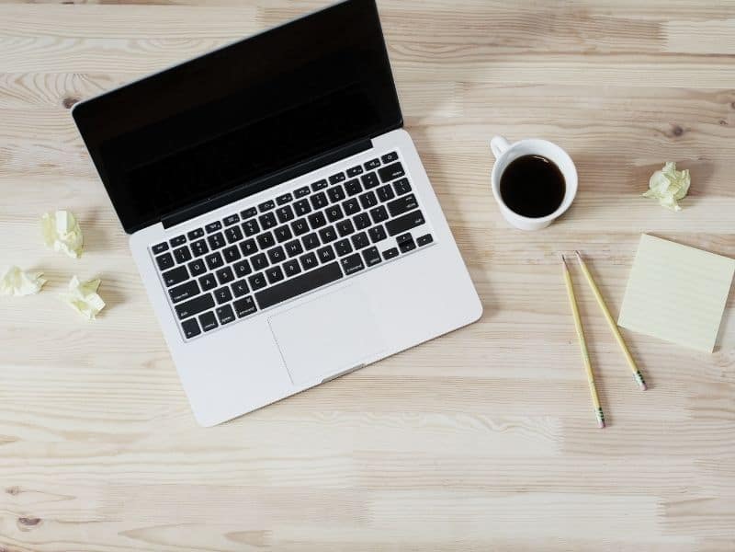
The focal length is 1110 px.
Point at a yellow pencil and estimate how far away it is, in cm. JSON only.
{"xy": [583, 347], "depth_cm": 113.7}
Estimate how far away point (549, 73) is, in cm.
119.3
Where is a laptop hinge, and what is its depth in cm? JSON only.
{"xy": [265, 182], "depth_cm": 115.3}
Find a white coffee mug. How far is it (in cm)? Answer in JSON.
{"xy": [531, 149], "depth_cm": 113.0}
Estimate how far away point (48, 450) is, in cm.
115.3
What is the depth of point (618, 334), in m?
1.14
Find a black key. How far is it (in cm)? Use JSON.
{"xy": [299, 285], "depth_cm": 113.5}
